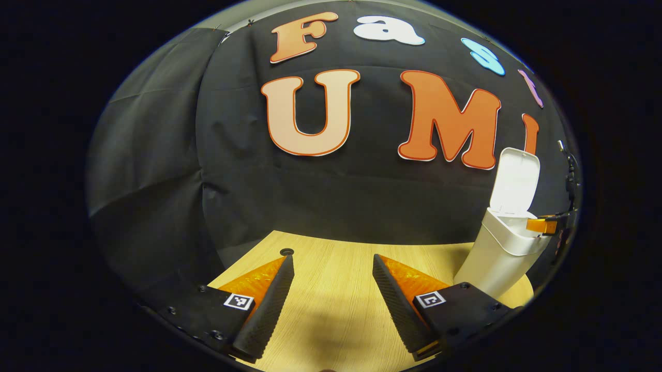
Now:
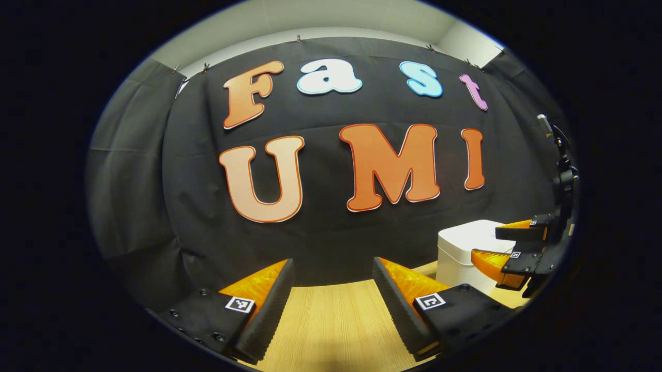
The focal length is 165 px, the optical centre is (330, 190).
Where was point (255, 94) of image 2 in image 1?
[307, 35]
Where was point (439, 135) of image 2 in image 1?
[502, 108]
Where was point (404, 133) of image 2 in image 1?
[469, 93]
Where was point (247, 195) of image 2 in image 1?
[287, 123]
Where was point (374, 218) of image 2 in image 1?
[423, 173]
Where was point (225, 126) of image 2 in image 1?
[272, 60]
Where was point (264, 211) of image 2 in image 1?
[303, 142]
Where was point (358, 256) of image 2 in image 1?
[395, 212]
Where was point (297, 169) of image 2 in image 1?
[348, 102]
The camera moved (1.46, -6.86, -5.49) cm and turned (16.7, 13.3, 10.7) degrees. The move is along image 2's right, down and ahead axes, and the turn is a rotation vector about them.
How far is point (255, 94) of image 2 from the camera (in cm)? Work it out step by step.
In image 1: (307, 35)
Lens distortion: too large to triangulate
Estimated depth ≈ 47.1 cm
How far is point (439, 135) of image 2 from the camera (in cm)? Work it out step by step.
In image 1: (502, 108)
Lens distortion: too large to triangulate
Estimated depth ≈ 49.4 cm
